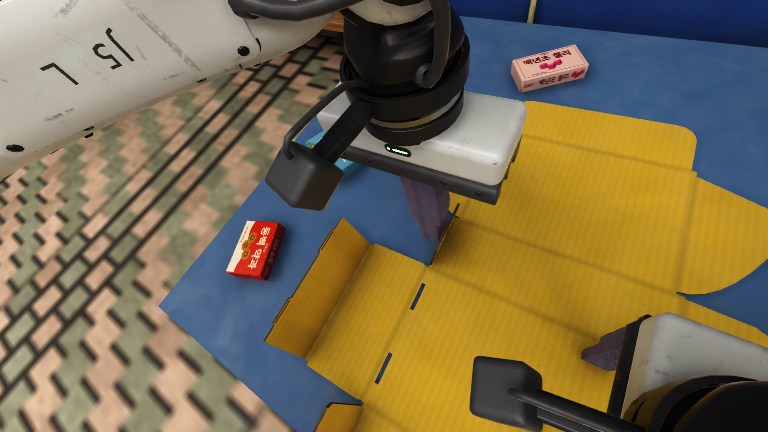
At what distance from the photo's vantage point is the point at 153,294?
4.671ft

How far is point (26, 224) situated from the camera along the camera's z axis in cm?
187.4

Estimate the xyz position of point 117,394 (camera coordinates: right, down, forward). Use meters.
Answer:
(-1.044, 0.699, 1.230)

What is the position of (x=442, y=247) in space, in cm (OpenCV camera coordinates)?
(7.3, 4.0, 39.4)

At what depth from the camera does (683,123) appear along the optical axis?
1.334ft

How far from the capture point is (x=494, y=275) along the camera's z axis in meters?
0.364

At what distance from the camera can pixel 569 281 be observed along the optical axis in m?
0.343

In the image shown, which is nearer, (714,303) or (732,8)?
(714,303)

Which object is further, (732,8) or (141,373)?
(141,373)

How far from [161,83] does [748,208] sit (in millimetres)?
526

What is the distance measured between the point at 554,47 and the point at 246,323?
0.636m

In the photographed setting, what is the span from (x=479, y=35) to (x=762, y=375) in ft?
1.963

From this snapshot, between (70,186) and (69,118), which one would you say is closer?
(69,118)

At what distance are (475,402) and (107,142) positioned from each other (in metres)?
2.799

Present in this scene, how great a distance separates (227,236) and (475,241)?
366 mm

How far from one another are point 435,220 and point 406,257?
0.119m

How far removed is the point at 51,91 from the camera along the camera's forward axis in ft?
0.340

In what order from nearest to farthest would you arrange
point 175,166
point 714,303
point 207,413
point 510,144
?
point 510,144 → point 714,303 → point 207,413 → point 175,166

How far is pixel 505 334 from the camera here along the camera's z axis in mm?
332

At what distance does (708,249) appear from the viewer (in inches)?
12.93

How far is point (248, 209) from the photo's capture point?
1.640 feet

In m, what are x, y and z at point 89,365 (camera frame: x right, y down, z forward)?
(-1.238, 0.628, 1.320)

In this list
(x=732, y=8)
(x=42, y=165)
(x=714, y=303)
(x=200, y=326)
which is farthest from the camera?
(x=42, y=165)
